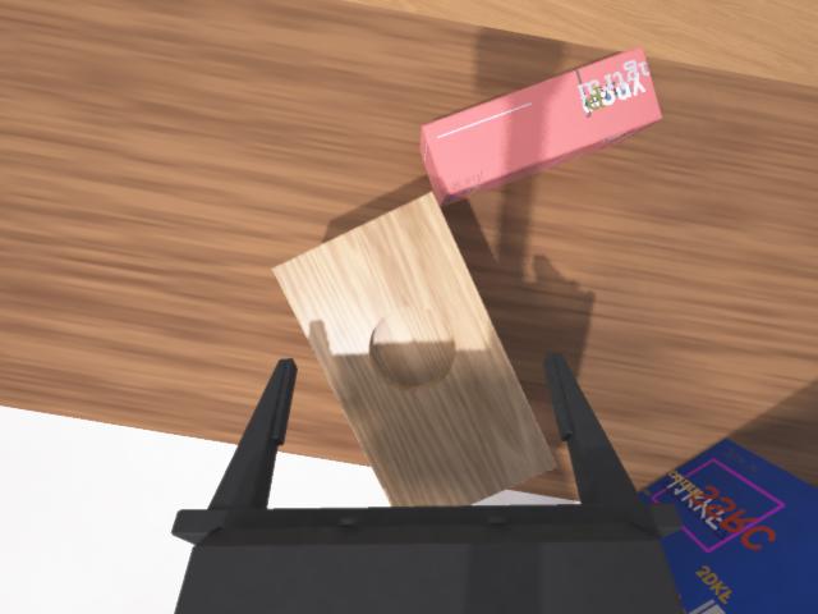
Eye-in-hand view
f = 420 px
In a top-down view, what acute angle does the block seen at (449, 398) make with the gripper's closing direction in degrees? 66
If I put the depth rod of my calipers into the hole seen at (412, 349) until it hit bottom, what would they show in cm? 0.8
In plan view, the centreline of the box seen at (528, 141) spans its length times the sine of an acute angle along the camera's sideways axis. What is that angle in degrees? 70
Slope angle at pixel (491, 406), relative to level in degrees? 0
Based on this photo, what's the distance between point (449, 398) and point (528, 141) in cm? 11.8
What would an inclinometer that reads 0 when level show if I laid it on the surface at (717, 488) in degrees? 90
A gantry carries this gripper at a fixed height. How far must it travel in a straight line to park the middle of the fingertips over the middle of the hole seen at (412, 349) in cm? 0.3
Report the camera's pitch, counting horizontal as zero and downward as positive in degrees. 84
